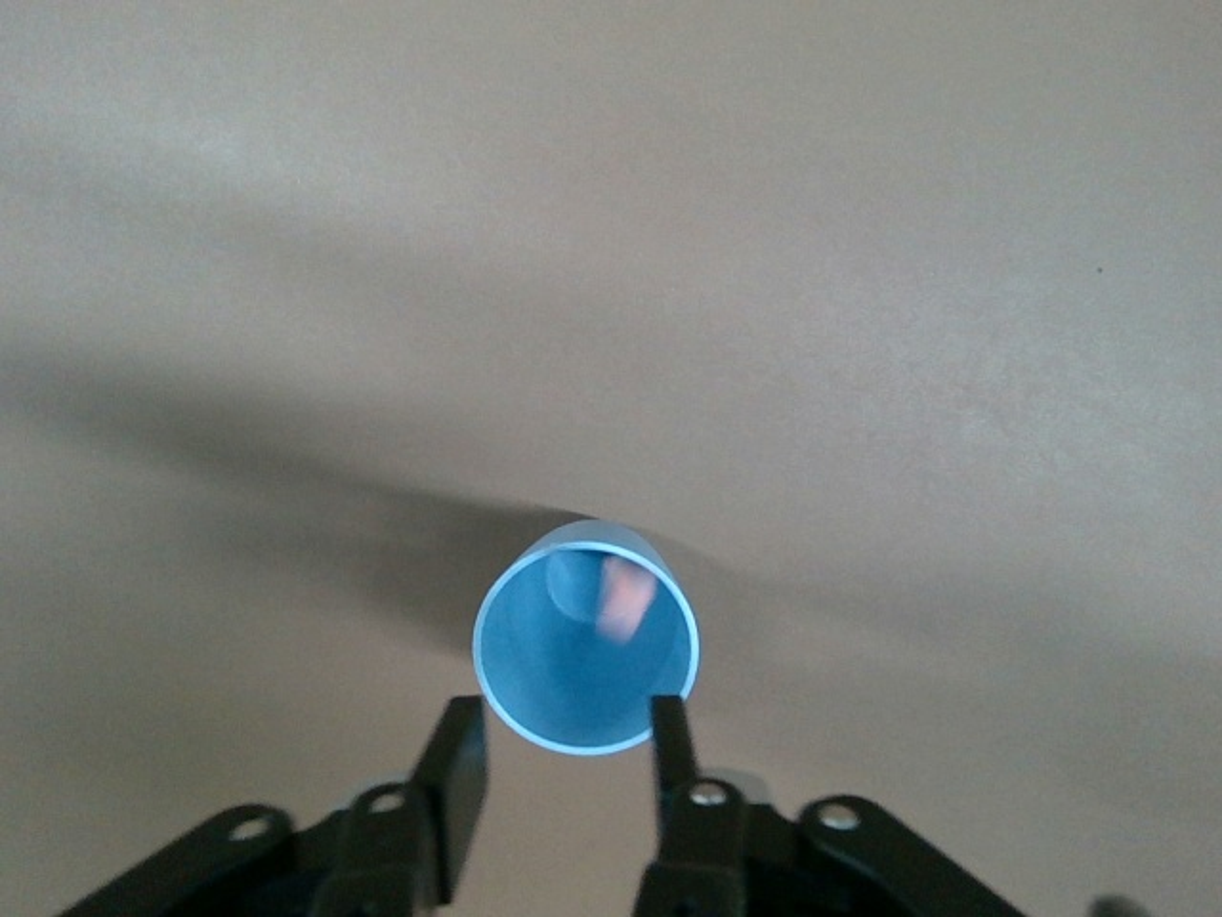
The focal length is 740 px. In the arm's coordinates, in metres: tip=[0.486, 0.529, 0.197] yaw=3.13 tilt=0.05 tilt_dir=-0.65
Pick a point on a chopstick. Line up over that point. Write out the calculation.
Chopstick: at (621, 595)
Going straight down, the gripper lands at: (604, 555)
Gap right in the image ≈ 0.007 m
Gap up in the image ≈ -0.018 m
Image right, in the arm's axes = (cos(yaw), sin(yaw)) = (cos(3.13), sin(3.13)) = (-1.000, 0.012)
Image up, in the arm's axes = (-sin(yaw), cos(yaw)) = (-0.012, -1.000)
Move = gap right × image right + gap up × image up = 0.007 × (-1.000, 0.012) + (-0.018) × (-0.012, -1.000) = (-0.007, 0.018) m
Target = tip + move = (0.486, 0.529) + (-0.007, 0.018) = (0.479, 0.547) m
Length of the move = √((-0.007)² + 0.018²) = 0.019 m
Lined up before moving (within 0.02 m)? 0.019 < 0.02, so yes
